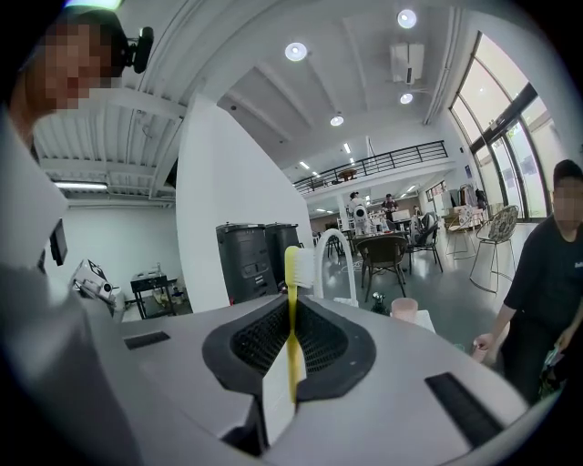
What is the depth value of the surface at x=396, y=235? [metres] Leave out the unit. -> 1.18
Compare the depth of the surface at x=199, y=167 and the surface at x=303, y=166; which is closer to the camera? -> surface at x=199, y=167
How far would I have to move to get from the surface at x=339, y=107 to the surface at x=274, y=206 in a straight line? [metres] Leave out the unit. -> 4.42
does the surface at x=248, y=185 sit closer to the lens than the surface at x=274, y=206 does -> Yes
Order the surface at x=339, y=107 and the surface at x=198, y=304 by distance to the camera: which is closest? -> surface at x=198, y=304
